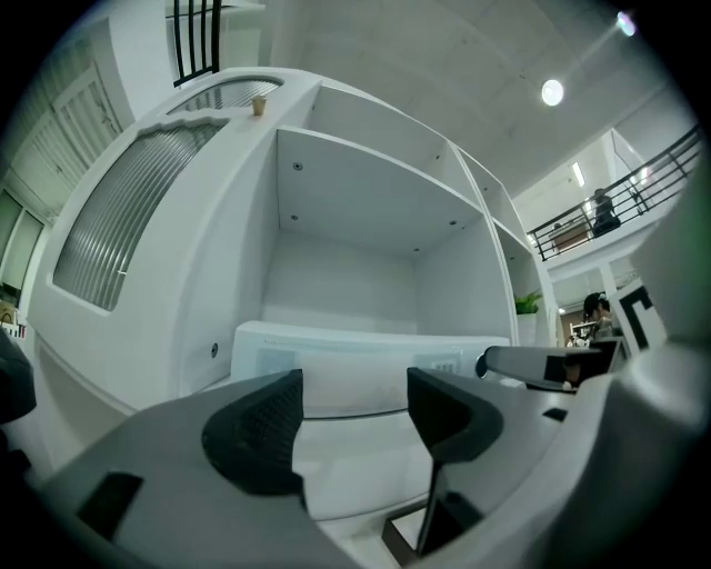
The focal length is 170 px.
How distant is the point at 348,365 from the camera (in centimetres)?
11.2

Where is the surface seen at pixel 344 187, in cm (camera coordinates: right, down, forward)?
(-1.7, -17.2, 26.5)

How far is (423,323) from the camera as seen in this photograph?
1.366 feet

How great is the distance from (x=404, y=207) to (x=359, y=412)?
0.326 metres

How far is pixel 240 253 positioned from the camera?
17.3cm

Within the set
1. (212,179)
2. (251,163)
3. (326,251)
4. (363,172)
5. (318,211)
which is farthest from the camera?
(326,251)

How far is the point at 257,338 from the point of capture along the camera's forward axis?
92mm

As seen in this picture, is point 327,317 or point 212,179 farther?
point 327,317

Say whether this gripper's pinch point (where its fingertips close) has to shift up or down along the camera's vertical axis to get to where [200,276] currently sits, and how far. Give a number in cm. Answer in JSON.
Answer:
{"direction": "up", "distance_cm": 6.1}

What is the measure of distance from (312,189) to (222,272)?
216 mm

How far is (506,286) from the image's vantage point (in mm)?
232

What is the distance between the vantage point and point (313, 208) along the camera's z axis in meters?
0.317

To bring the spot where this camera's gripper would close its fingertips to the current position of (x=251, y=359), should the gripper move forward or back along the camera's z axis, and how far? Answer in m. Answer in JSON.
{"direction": "back", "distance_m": 0.021}

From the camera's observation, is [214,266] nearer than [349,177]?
Yes

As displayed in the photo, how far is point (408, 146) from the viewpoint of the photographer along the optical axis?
425 millimetres

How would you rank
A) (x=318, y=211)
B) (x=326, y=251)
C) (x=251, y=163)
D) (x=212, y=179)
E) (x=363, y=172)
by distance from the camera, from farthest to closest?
(x=326, y=251)
(x=318, y=211)
(x=363, y=172)
(x=251, y=163)
(x=212, y=179)

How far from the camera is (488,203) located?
0.521 meters

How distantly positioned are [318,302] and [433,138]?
0.588m

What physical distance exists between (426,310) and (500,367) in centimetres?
30.1

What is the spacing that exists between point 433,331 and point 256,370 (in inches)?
15.36

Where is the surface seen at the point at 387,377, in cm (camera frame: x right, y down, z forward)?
(2.5, 7.0, 11.8)

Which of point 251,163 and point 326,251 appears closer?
point 251,163

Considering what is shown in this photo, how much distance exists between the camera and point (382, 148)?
442mm

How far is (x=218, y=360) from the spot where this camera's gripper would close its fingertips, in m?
0.151

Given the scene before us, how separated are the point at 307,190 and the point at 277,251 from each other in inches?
6.36

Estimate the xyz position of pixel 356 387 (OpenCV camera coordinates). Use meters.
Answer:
(0.001, 0.073, 0.111)

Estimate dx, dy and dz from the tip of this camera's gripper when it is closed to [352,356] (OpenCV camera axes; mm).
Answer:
(-9, -3, 5)
